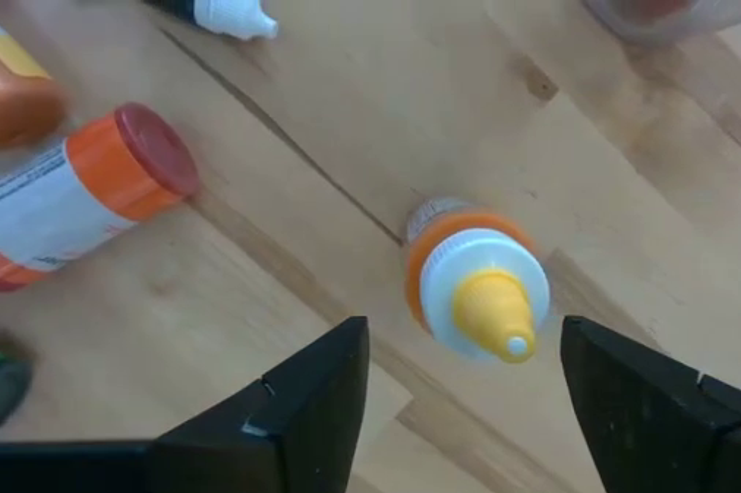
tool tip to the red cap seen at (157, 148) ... 13.0 cm
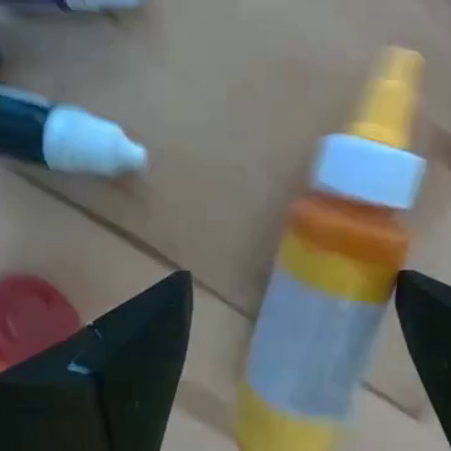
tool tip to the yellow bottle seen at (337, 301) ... 0.9 cm
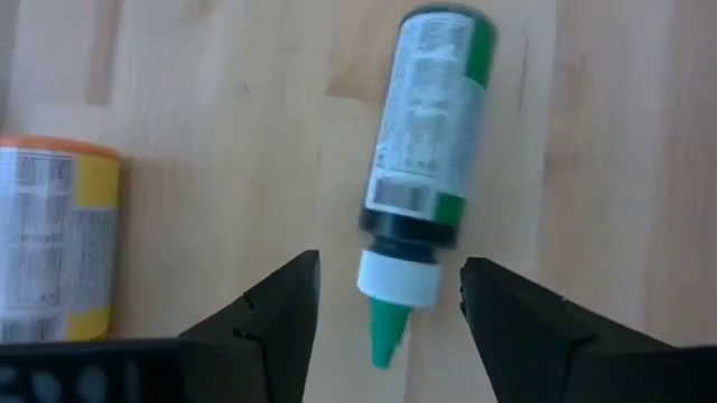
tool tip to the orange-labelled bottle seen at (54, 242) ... 11.6 cm
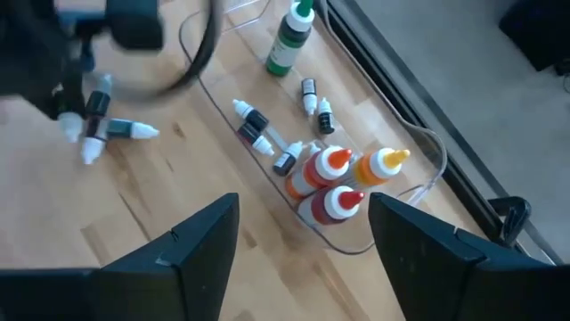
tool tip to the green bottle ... 28.0 cm
